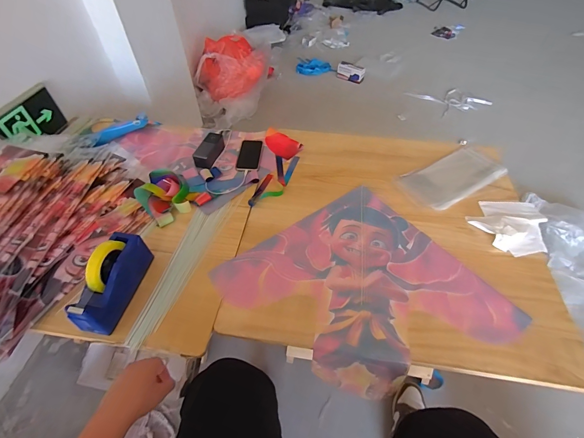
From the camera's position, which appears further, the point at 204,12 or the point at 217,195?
the point at 204,12

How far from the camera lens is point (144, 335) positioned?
0.635 metres

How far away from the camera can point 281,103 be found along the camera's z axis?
6.824 ft

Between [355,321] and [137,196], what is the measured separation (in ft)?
2.186

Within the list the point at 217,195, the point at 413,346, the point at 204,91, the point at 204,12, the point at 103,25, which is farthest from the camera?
the point at 204,12

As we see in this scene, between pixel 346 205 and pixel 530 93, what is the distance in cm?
217.6

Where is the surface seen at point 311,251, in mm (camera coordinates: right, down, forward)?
(50, 83, 778)

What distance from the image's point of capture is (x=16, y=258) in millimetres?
671

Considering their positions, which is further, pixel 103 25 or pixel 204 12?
pixel 204 12

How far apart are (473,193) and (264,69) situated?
5.462 feet

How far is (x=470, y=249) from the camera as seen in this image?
791 mm

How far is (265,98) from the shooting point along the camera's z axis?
6.789 ft

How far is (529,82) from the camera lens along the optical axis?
2.205 metres

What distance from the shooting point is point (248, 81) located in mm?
2009

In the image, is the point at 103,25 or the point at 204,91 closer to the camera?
the point at 103,25

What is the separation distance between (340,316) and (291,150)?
58.4 centimetres

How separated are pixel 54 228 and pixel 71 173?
0.598 feet

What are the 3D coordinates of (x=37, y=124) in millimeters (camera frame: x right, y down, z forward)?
(-833, -309, 996)

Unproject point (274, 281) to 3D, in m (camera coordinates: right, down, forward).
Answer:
(-0.041, 0.149, 0.729)

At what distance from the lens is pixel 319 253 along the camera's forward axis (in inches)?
30.48

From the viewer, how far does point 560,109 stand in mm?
2039

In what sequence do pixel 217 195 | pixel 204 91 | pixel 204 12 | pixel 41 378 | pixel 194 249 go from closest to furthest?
1. pixel 194 249
2. pixel 217 195
3. pixel 41 378
4. pixel 204 91
5. pixel 204 12

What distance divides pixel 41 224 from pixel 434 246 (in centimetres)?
97.9
